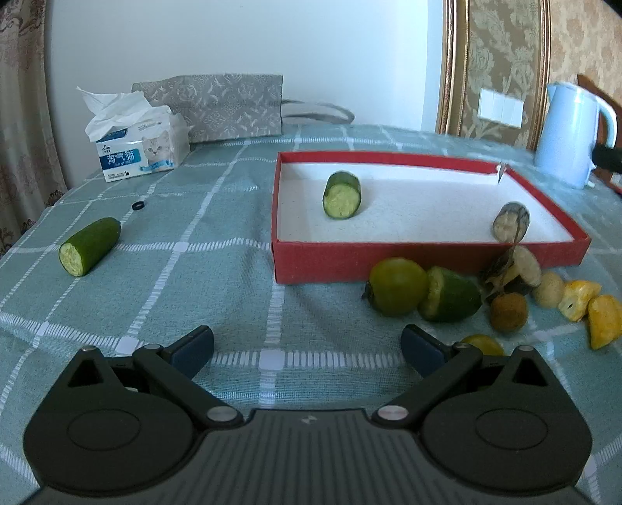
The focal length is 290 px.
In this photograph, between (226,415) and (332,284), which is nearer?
(226,415)

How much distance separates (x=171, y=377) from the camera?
0.241 ft

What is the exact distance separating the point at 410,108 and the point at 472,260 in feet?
2.380

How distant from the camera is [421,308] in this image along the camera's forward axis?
0.163 metres

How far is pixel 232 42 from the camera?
1.983ft

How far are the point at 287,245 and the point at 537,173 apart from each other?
0.584m

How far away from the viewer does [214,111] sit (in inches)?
17.79

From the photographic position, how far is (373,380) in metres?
0.135

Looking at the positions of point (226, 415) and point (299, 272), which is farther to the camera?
point (299, 272)

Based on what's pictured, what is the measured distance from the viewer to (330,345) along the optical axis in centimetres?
15.4

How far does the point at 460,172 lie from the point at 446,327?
267 millimetres

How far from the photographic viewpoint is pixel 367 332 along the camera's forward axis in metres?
0.160

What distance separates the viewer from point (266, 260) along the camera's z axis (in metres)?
0.214

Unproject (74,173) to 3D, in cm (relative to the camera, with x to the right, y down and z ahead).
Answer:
(-85.9, -31.4, 77.2)

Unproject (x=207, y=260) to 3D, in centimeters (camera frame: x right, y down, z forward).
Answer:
(-7.8, 0.1, 21.4)

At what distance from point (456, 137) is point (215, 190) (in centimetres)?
59.0

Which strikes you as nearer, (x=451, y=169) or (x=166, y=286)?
(x=166, y=286)

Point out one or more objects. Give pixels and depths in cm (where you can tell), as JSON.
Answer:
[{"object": "red box", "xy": [337, 262], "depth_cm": 18.1}, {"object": "grey patterned bag", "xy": [225, 107], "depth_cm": 45.4}, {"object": "cut green fruit", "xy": [453, 299], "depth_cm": 15.1}, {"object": "tissue box", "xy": [138, 153], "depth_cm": 35.1}, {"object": "small black ring", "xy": [138, 206]}, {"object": "green round fruit", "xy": [396, 287], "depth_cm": 15.5}]
